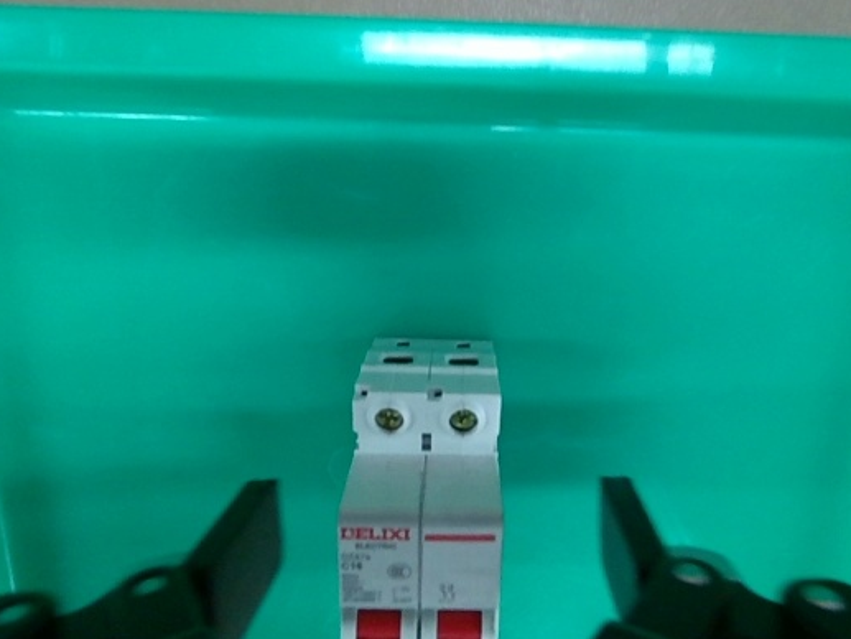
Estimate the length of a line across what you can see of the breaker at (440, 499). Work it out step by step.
Real size ~ 3.5 cm
Edge pixels: (343, 499), (501, 499)
Size in pixels = 501 - 343 = 158 px
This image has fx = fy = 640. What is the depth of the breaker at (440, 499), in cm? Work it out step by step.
Distance = focal length * real size / size in pixels = 640 * 3.5 / 158 = 14.2 cm
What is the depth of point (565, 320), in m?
0.192
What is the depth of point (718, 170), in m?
0.182
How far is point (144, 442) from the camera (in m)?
0.199
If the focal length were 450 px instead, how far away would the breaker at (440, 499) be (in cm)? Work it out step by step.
Distance = focal length * real size / size in pixels = 450 * 3.5 / 158 = 10.0 cm
